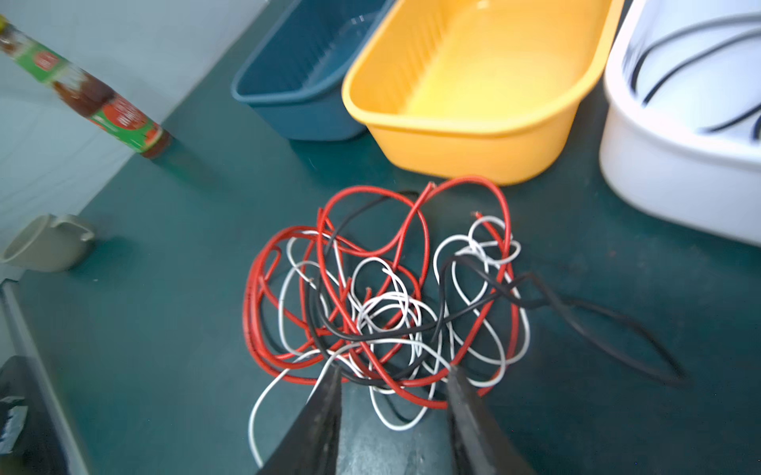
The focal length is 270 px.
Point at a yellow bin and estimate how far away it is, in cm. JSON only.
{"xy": [469, 81], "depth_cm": 25.5}
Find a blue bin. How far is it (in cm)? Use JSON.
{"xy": [289, 78], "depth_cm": 33.5}
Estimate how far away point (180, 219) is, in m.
0.324
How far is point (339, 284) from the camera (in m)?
0.197
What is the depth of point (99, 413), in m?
0.224
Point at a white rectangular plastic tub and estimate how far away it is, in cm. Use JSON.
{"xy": [685, 175], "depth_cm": 11.4}
